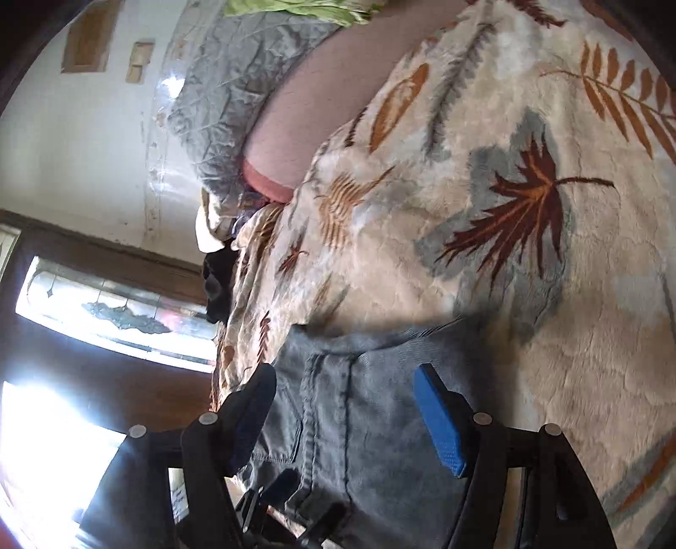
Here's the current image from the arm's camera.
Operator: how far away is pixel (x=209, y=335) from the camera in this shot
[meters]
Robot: 1.250 m
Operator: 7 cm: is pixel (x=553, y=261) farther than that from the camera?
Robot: yes
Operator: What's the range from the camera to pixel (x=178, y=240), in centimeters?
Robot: 119.9 cm
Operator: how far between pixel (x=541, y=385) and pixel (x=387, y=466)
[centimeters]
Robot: 10.7 cm
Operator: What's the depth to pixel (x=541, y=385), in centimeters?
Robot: 9.4 cm
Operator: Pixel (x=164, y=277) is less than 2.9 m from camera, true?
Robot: yes
